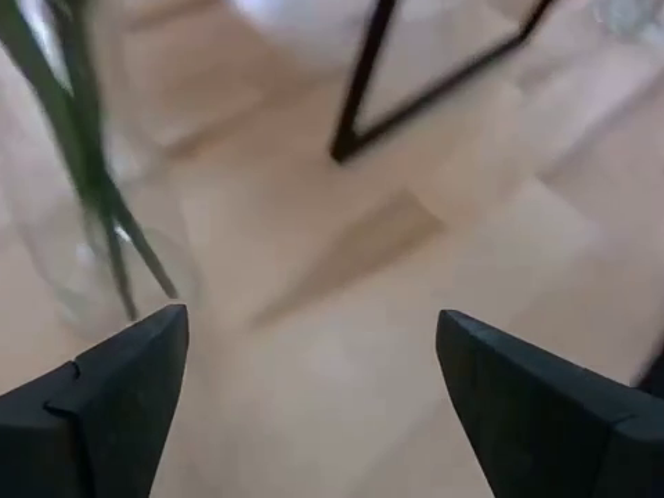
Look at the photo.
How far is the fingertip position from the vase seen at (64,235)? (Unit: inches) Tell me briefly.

Distance from the fingertips to the vase seen at (64,235): 5.5in.

